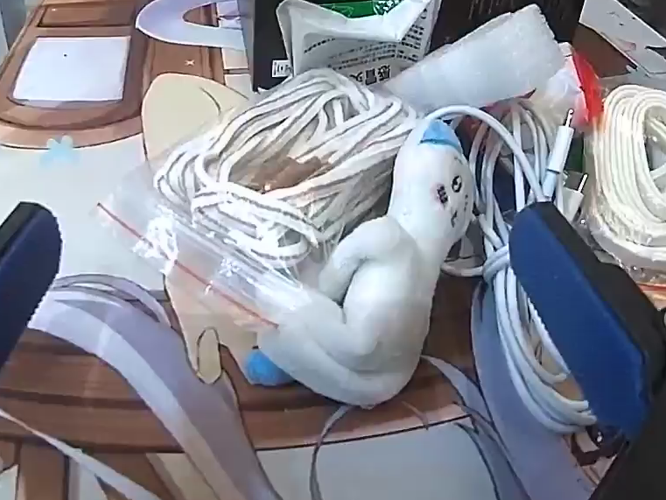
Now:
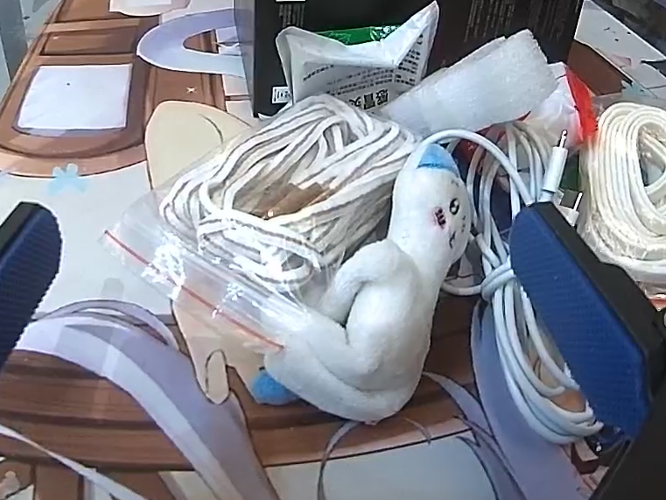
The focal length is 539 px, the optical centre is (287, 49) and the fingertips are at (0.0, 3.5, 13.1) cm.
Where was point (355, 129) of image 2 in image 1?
[356, 103]
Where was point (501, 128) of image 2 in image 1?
[506, 105]
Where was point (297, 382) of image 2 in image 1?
[291, 362]
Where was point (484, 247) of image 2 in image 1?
[486, 227]
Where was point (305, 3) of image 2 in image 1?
out of view
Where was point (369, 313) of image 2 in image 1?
[367, 292]
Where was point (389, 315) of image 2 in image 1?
[388, 294]
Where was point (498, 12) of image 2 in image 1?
out of view
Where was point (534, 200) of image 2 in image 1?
[537, 186]
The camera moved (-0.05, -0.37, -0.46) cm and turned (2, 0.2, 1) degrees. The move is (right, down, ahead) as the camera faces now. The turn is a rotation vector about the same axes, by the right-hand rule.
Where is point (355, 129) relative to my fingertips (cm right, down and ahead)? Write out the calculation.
Match in image 1: (356, 103)
Lens distortion: small
Without the rotation = (356, 103) rotated by (-2, -0.2, -1) degrees = (355, 121)
Disparity in y = 121 - 129 = -8 px, too small to triangulate
Depth by eye: about 19.1 cm
Right of the camera = (x - centre x) * depth / focal length = (355 - 287) * 19.1 / 539 = 2.4 cm
Down from the camera = (y - centre y) * depth / focal length = (129 - 49) * 19.1 / 539 = 2.8 cm
From the fingertips = (right, down, depth) - fingertips = (2.4, 2.8, 19.1) - (0.0, 3.5, 13.1) = (2.4, -0.7, 6.0) cm
Would closing now pinch that exact spot? no
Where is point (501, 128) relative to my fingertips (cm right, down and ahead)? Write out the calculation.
Match in image 1: (506, 105)
Lens distortion: too large to triangulate
Depth by eye: about 18.7 cm
Right of the camera: about 8.0 cm
Down from the camera: about 2.9 cm
From the fingertips = (right, down, depth) - fingertips = (8.0, 2.9, 18.7) - (0.0, 3.5, 13.1) = (8.0, -0.6, 5.6) cm
Would closing now pinch that exact spot? no
